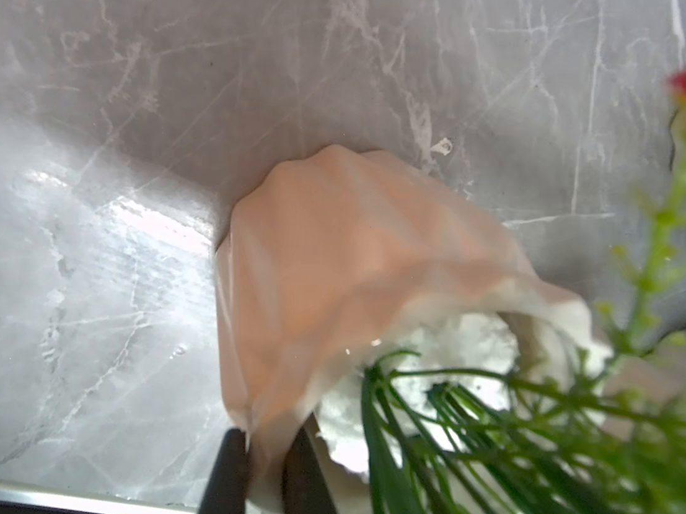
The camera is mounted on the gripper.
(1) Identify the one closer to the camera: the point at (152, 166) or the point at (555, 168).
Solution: The point at (152, 166)
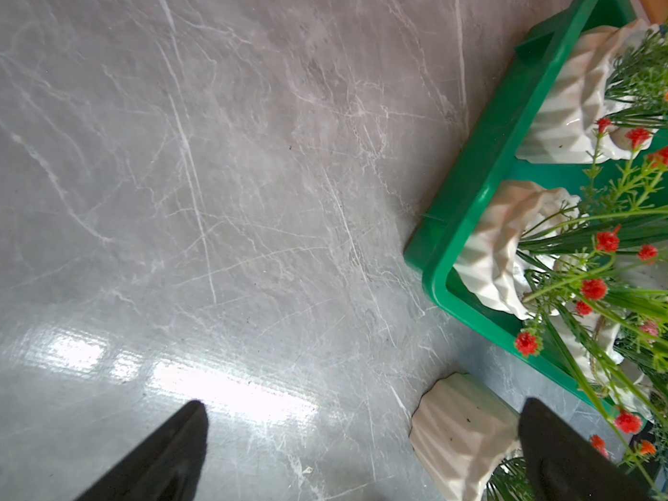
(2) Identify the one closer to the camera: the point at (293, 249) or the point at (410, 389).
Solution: The point at (293, 249)
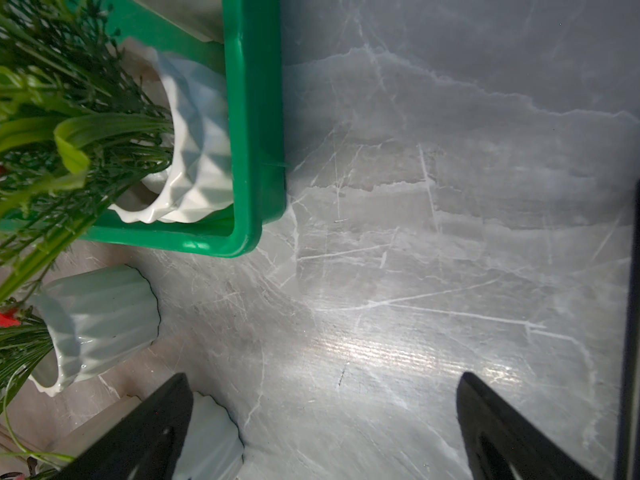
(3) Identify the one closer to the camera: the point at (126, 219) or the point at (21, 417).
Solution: The point at (126, 219)
